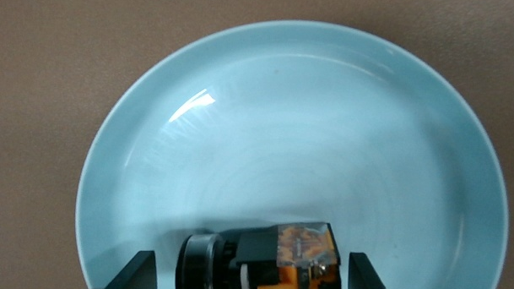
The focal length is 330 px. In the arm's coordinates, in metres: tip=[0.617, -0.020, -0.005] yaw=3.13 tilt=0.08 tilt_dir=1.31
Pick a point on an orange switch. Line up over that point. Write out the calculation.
Orange switch: at (270, 274)
Spot straight below the gripper: (252, 270)
Gap right in the image ≈ 0.011 m
Gap up in the image ≈ 0.018 m
Image right, in the arm's axes = (cos(yaw), sin(yaw)) = (cos(3.13), sin(3.13)) = (-1.000, 0.012)
Image up, in the arm's axes = (-sin(yaw), cos(yaw)) = (-0.012, -1.000)
Move = gap right × image right + gap up × image up = 0.011 × (-1.000, 0.012) + 0.018 × (-0.012, -1.000) = (-0.011, -0.018) m
New position = tip + move = (0.617, -0.020) + (-0.011, -0.018) = (0.606, -0.038) m
Length of the move = √((-0.011)² + (-0.018)²) = 0.021 m
Lined up to begin with (within 0.02 m)? 0.021 ≥ 0.02, so no
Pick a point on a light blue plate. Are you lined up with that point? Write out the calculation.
Light blue plate: at (296, 109)
Spot straight below the gripper: (252, 270)
Gap right in the image ≈ 0.022 m
Gap up in the image ≈ 0.080 m
Image right, in the arm's axes = (cos(yaw), sin(yaw)) = (cos(3.13), sin(3.13)) = (-1.000, 0.012)
Image up, in the arm's axes = (-sin(yaw), cos(yaw)) = (-0.012, -1.000)
Move = gap right × image right + gap up × image up = 0.022 × (-1.000, 0.012) + 0.080 × (-0.012, -1.000) = (-0.023, -0.080) m
New position = tip + move = (0.617, -0.020) + (-0.023, -0.080) = (0.594, -0.100) m
Length of the move = √((-0.023)² + (-0.080)²) = 0.083 m
Lined up (within 0.02 m)? 0.083 ≥ 0.02, so no
